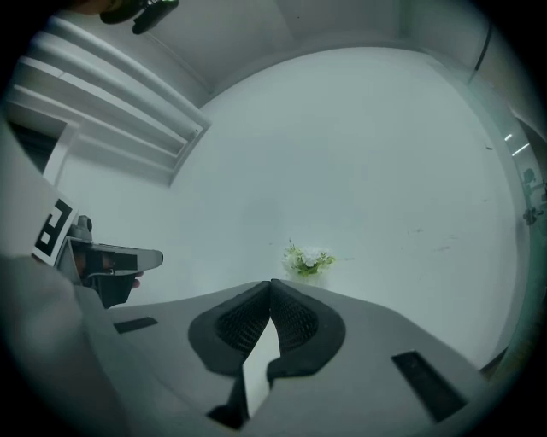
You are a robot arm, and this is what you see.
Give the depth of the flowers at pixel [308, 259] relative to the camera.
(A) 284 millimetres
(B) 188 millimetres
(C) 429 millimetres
A
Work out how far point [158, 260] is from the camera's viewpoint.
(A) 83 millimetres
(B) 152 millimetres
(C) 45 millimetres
B
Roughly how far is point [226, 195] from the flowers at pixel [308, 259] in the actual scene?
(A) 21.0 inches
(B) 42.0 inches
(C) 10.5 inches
A
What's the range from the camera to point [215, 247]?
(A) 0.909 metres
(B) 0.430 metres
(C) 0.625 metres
C
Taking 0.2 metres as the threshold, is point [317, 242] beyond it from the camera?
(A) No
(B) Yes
B
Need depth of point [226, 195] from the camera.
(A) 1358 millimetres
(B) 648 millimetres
B
